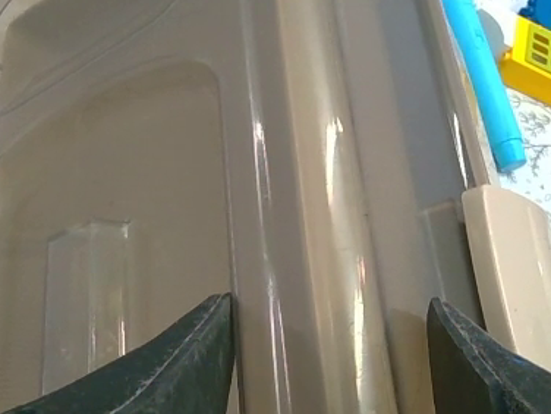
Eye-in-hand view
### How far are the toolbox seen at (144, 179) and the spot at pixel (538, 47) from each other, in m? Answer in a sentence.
The spot at pixel (538, 47) lies at a distance from the toolbox seen at (144, 179) of about 0.487 m.

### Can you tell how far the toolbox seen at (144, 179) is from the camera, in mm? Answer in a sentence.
Seen from the camera, the toolbox seen at (144, 179) lies at a depth of 194 mm.

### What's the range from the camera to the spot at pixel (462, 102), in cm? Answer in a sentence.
Looking through the camera, the spot at pixel (462, 102) is about 19.0 cm away.

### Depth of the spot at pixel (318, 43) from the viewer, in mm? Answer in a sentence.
The spot at pixel (318, 43) lies at roughly 156 mm from the camera.

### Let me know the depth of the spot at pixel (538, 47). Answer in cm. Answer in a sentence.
From the viewpoint of this photo, the spot at pixel (538, 47) is 54.7 cm away.

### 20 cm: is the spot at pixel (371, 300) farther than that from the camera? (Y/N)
N

